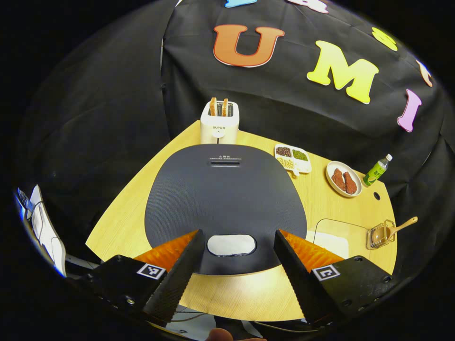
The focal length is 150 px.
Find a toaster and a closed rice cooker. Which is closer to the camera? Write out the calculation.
Toaster: pixel (219, 122), depth ~ 39.4 cm
Closed rice cooker: pixel (226, 199), depth ~ 20.0 cm
Depths: 20.0 < 39.4
Closer: closed rice cooker
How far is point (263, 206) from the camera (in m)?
0.201
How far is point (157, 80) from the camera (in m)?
0.534
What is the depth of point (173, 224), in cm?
16.2
